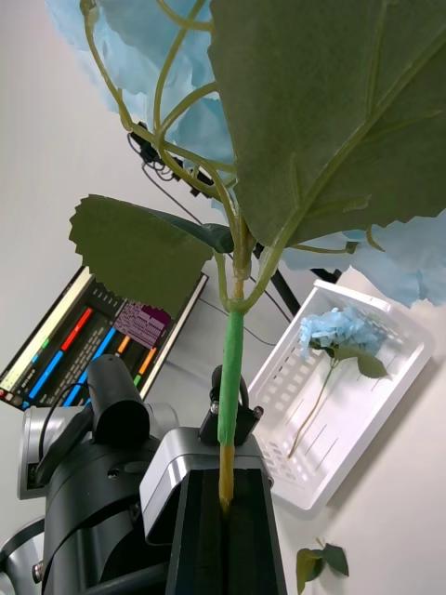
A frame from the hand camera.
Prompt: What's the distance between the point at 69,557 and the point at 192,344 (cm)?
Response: Somewhere around 217.9 centimeters.

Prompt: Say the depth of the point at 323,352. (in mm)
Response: Approximately 799 millimeters.

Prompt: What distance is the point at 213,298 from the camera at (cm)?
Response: Depth: 230.3 centimeters.

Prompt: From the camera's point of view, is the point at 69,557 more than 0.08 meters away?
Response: yes

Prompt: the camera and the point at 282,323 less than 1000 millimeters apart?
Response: no

